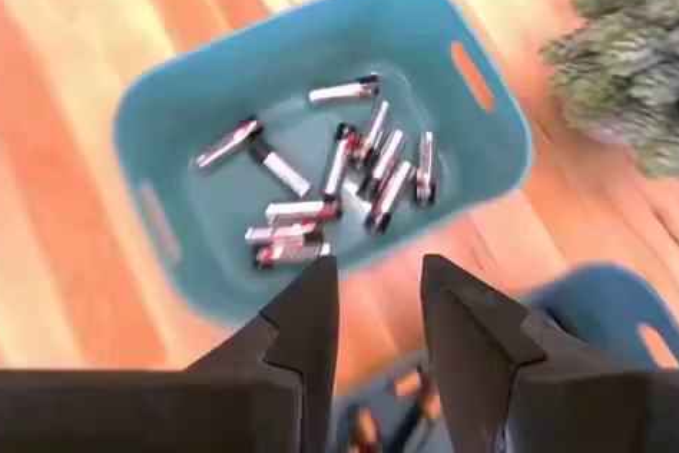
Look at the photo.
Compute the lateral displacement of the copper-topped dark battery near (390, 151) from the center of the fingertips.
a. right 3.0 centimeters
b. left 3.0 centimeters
a

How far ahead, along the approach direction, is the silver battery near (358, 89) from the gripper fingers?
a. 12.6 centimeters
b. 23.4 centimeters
b

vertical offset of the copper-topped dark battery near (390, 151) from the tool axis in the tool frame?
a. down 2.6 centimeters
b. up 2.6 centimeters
a

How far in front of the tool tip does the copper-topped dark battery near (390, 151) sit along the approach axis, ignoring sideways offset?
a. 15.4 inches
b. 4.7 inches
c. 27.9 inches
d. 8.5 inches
d

